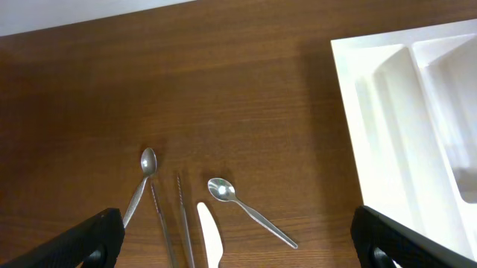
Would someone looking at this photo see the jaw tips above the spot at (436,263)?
Yes.

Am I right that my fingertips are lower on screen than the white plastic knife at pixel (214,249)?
No.

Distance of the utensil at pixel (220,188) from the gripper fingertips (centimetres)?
Estimated at 24.4 cm.

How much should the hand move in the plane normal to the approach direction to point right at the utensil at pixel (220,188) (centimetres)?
The gripper should go 2.6 cm left and 14.2 cm down.

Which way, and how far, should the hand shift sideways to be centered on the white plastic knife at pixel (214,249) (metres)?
Approximately 0.034 m left.

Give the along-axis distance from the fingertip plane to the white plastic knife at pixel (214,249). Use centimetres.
14.8 cm.

